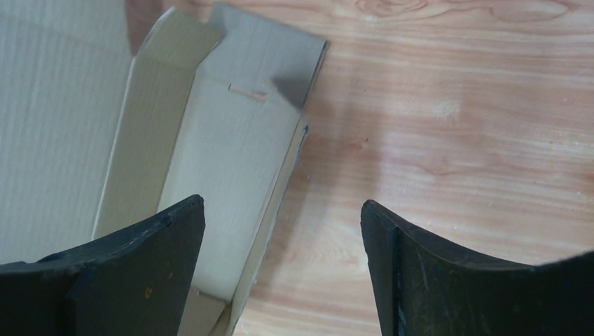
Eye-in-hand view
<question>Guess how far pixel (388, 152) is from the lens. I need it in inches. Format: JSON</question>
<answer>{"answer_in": 9}</answer>
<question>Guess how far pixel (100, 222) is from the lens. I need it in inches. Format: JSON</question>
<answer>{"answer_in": 8}</answer>
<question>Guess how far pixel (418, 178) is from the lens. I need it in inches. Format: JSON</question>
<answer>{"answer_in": 9}</answer>
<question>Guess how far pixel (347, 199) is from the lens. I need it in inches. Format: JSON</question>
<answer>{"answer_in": 9}</answer>
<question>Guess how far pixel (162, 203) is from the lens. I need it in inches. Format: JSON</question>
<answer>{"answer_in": 10}</answer>
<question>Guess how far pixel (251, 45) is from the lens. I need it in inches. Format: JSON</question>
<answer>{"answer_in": 9}</answer>
